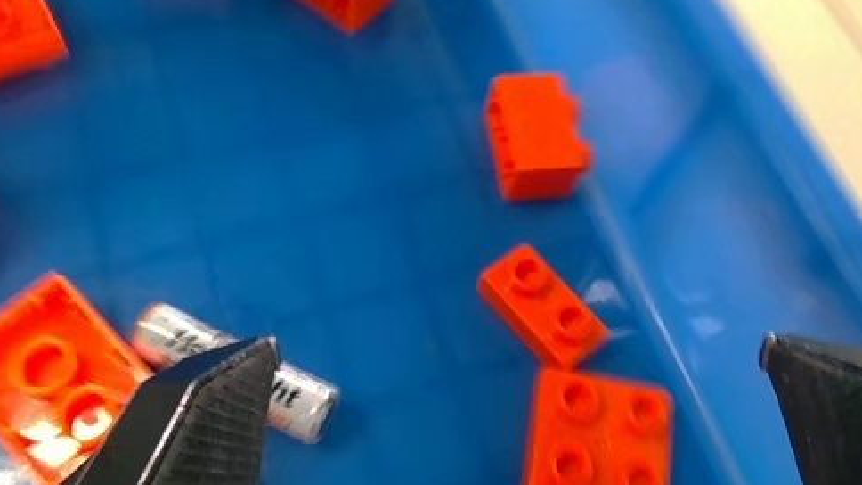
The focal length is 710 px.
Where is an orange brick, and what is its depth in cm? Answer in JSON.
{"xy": [599, 453], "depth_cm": 15.7}
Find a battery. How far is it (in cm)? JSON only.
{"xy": [166, 336], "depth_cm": 15.9}
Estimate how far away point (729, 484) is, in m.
0.16
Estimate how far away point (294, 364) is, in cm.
17.0
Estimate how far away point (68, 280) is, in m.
0.17
